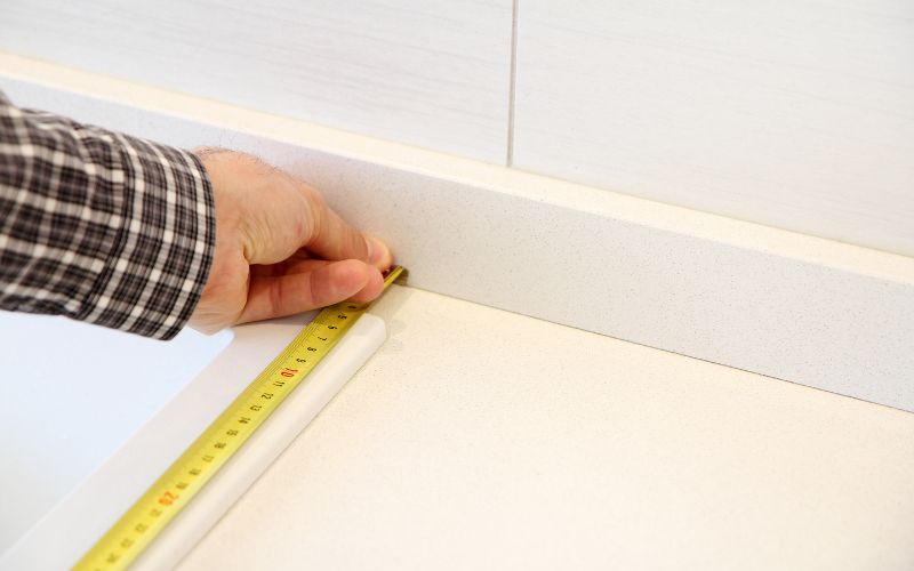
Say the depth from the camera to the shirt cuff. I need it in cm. Around 80.6 centimeters.
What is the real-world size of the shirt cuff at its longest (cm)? Around 10.0 centimeters.
